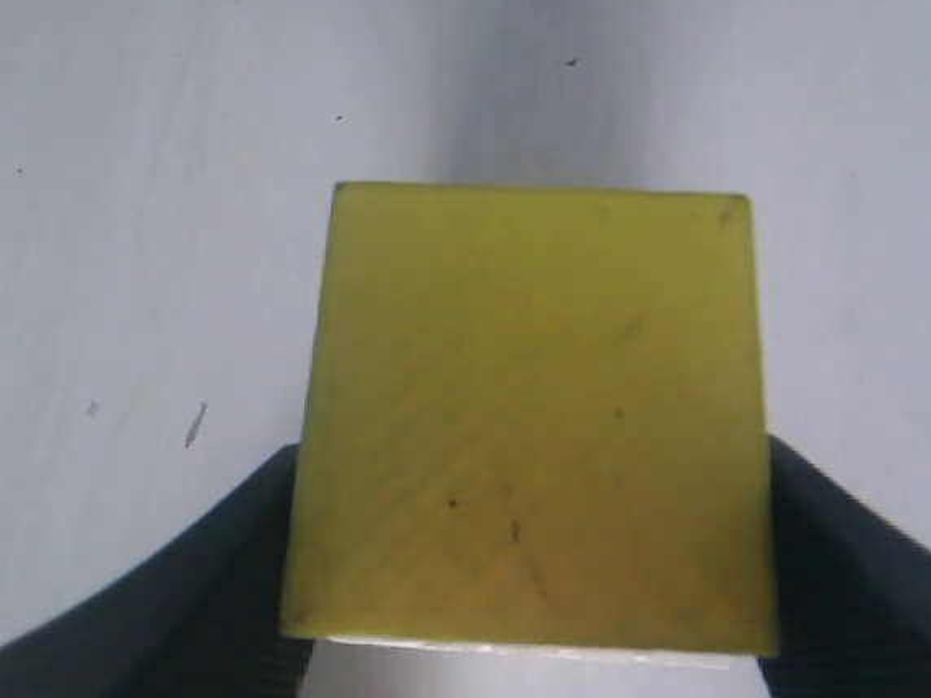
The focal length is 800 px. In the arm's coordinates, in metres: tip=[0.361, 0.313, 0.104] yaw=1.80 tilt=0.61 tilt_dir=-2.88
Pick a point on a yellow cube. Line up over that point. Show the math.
Yellow cube: pixel (533, 453)
Spot straight below the gripper: (529, 501)
Error right in the picture: about 0.000 m
Error up in the picture: about 0.006 m
Picture right, in the arm's axes = (cos(yaw), sin(yaw)) = (cos(1.80), sin(1.80)) = (-0.227, 0.974)
Picture up, in the arm's axes = (-sin(yaw), cos(yaw)) = (-0.974, -0.227)
Move = error right * picture right + error up * picture up = 0.000 * (-0.227, 0.974) + 0.006 * (-0.974, -0.227) = (-0.006, -0.001) m
Target = tip + move = (0.361, 0.313) + (-0.006, -0.001) = (0.355, 0.312) m
Distance to move = sqrt((-0.006)^2 + (-0.001)^2) = 0.006 m
Lined up before moving (within 0.02 m)? 0.006 < 0.02, so yes
